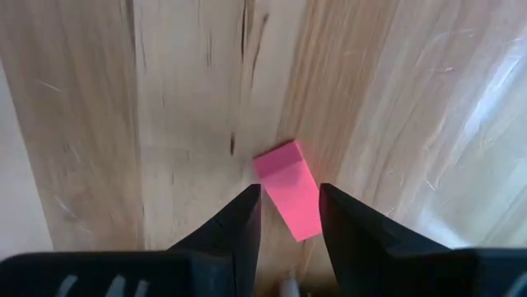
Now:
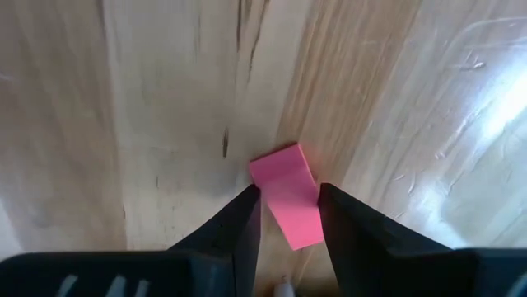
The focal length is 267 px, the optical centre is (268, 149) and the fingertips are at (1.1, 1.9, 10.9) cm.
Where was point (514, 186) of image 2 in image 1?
[497, 180]
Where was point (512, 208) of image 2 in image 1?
[499, 202]
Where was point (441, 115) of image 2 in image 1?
[422, 113]
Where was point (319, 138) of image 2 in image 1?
[314, 136]
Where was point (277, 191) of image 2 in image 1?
[279, 185]
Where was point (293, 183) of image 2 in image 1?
[292, 178]
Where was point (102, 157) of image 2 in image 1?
[126, 157]
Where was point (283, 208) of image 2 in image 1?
[285, 200]
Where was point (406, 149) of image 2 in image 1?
[393, 145]
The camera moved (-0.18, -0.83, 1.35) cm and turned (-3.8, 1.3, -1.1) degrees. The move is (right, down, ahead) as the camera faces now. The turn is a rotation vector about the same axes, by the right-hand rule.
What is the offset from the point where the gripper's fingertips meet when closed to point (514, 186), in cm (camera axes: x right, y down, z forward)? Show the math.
In image 1: (497, 180)
Lens distortion: small
Corrected for the turn = (497, 180) rotated by (3.8, -1.3, 1.1) degrees = (485, 166)
Shift in x = 485 - 514 = -29 px
Pixels from centre = 485 - 268 = 217 px
Depth = (focal length × move right - pixels from centre × move ahead) / shift = (267 × (-0.18) - 217 × 1.35) / (-29) = (-48.06 - 292.95) / (-29) = -341.01 / (-29) = 11.8 cm
Right of the camera = (x - centre x) × depth / focal length = (514 - 268) × 11.8 / 267 = 10.9 cm
Down from the camera = (y - centre y) × depth / focal length = (186 - 149) × 11.8 / 267 = 1.6 cm
From the fingertips = (right, down, depth) - fingertips = (10.9, 1.6, 11.8) - (1.1, 1.9, 10.9) = (9.8, -0.3, 0.9) cm
Between the fingers? no
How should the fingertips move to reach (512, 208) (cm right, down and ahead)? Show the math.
In image 1: (499, 202)
Lens distortion: small
Corrected for the turn = (499, 202) rotated by (3.8, -1.3, 1.1) degrees = (485, 187)
Shift in x = 485 - 512 = -27 px
Pixels from centre = 485 - 268 = 217 px
Depth = (focal length × move right - pixels from centre × move ahead) / shift = (267 × (-0.18) - 217 × 1.35) / (-27) = (-48.06 - 292.95) / (-27) = -341.01 / (-27) = 12.6 cm
Right of the camera ≈ 11.7 cm
Down from the camera ≈ 2.8 cm
From the fingertips = (right, down, depth) - fingertips = (11.7, 2.8, 12.6) - (1.1, 1.9, 10.9) = (10.6, 0.9, 1.7) cm
Between the fingers? no
